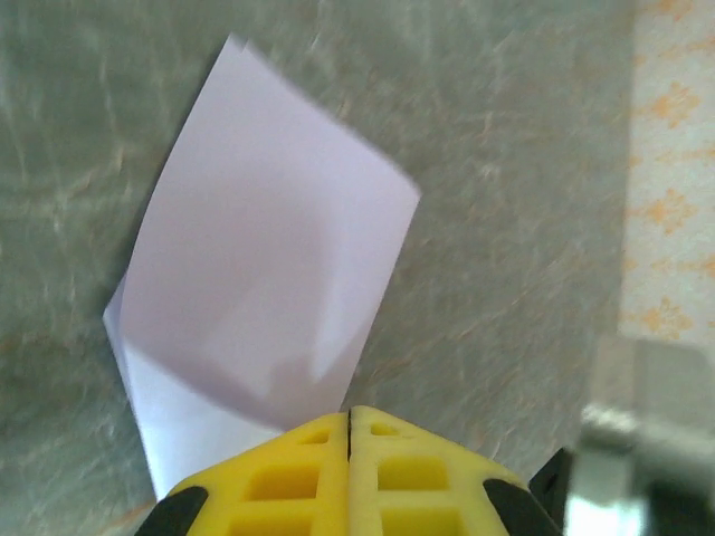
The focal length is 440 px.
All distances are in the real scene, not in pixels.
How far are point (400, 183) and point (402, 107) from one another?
0.035 meters

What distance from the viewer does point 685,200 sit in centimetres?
55.8

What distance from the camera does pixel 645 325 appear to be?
575 millimetres

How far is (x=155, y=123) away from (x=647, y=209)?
25.52 inches

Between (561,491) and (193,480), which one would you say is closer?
(193,480)

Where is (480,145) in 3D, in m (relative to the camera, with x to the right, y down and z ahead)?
(0.075, -0.072, 0.256)

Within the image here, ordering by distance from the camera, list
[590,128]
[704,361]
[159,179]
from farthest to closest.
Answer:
[590,128], [159,179], [704,361]

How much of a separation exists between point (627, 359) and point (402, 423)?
0.052 m

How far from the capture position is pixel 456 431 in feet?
0.810

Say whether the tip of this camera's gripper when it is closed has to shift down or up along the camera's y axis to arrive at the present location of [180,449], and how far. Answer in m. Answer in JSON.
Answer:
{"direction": "down", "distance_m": 0.018}

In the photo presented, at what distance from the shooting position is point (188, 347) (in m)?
0.130

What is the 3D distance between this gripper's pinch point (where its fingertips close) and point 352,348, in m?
0.088

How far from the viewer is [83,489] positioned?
0.110m

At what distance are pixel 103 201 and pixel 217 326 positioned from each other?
48mm

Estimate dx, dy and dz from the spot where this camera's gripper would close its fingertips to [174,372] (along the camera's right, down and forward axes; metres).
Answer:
(-0.052, -0.005, 0.033)

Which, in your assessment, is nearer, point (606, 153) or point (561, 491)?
point (561, 491)

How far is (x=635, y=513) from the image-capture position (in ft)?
0.242

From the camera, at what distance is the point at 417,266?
21.3cm

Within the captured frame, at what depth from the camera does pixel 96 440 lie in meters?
0.112

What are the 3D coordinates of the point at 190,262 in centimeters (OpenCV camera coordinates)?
(-4.8, -0.2, 12.9)

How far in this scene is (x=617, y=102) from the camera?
0.483 metres

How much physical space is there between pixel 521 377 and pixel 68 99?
0.992 feet

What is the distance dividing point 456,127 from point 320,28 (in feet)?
0.328

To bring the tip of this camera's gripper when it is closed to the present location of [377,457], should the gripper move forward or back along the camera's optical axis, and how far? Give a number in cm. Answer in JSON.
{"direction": "back", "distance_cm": 2.3}

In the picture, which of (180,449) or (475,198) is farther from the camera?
(475,198)

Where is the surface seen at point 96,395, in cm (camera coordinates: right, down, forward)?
(-6.6, 3.3, 11.2)

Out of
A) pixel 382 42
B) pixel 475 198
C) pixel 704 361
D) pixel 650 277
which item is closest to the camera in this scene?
pixel 704 361
